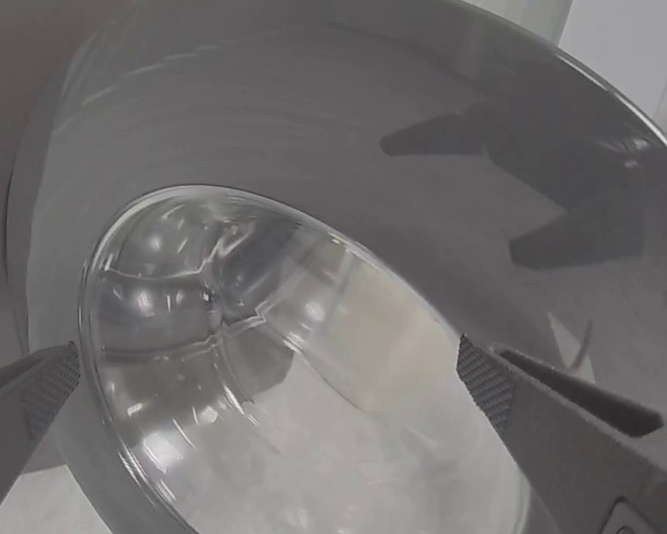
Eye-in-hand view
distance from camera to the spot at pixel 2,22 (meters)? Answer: Around 0.170 meters.
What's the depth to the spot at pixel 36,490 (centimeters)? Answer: Around 48.7 centimeters.
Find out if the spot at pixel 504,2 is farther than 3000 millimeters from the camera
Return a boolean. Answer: False
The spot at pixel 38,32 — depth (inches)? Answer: Around 7.5 inches.
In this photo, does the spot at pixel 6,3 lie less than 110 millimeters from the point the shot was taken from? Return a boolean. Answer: False
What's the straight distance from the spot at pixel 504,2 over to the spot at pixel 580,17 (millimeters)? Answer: Around 885 millimeters.
